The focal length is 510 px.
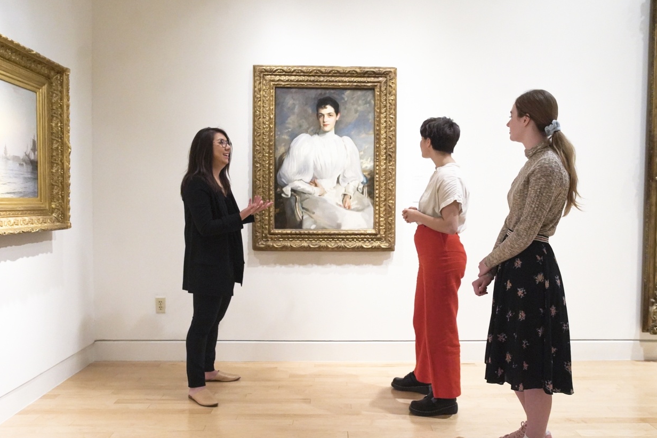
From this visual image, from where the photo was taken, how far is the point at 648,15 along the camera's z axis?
3595mm

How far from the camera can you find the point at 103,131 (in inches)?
144

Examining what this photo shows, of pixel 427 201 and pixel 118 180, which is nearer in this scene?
pixel 427 201

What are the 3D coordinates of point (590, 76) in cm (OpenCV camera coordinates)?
(190, -104, 362)

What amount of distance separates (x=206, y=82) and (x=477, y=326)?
2.63m

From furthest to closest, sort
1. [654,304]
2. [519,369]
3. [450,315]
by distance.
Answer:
[654,304]
[450,315]
[519,369]

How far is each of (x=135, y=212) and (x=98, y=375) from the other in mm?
1123

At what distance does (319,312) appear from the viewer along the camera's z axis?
3675mm

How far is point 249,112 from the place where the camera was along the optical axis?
364 cm

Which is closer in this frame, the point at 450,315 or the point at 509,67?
the point at 450,315

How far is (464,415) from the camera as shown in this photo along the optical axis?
2687 millimetres

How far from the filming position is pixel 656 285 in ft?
11.8

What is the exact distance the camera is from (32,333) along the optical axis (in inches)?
117

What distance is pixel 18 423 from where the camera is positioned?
264cm

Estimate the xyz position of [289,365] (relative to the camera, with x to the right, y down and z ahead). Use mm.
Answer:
(-276, 1034, 3577)

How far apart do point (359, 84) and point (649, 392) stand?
2.73m

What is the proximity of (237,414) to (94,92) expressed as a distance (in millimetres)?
2441

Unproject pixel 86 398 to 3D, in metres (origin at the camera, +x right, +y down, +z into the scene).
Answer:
(-1.40, 1.04, 2.97)

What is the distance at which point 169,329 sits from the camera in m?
3.68

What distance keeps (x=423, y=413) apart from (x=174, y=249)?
2.06 meters

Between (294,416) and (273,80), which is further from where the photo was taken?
(273,80)

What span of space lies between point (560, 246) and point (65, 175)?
3.40 m

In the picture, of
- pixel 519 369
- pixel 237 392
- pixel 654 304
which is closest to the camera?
pixel 519 369
